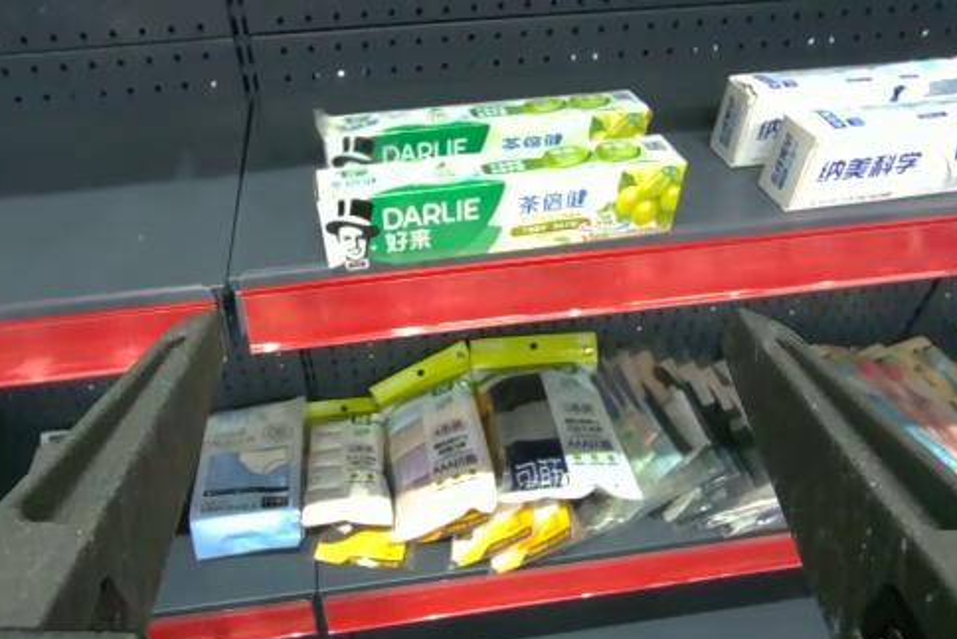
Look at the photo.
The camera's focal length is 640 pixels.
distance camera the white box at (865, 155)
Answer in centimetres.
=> 40.0 centimetres
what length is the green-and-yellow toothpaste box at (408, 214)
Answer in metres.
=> 0.222 metres
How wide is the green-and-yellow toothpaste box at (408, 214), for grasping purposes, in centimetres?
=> 5.7 centimetres
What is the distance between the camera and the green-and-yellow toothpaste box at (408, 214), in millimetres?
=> 386 millimetres
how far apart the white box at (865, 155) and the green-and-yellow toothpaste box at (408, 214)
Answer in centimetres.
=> 29.0 centimetres
